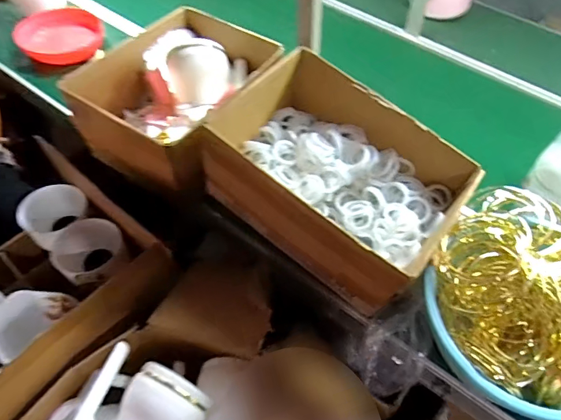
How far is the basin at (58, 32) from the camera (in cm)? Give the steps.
Opposite edges: (13, 41), (104, 28)
Physical span ≈ 27.6 cm
Span in pixels = √((104 − 13)² + (41 − 28)²) = 92 px
Focal length ≈ 430 px
Distance from the camera = focal length × physical span ÷ span in pixels = 430 × 27.6 ÷ 92 = 129.0 cm
